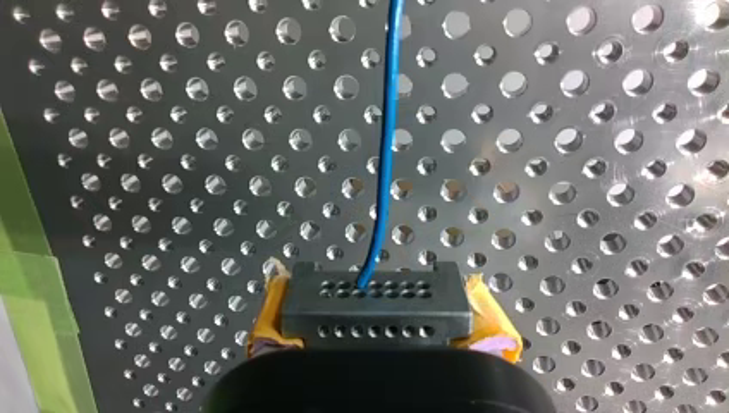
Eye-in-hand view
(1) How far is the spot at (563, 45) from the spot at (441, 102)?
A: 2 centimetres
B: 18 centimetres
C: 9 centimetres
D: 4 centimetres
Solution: D
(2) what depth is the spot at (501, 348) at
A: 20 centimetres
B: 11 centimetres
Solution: B
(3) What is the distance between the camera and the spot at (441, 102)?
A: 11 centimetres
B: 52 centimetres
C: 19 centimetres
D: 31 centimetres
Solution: C
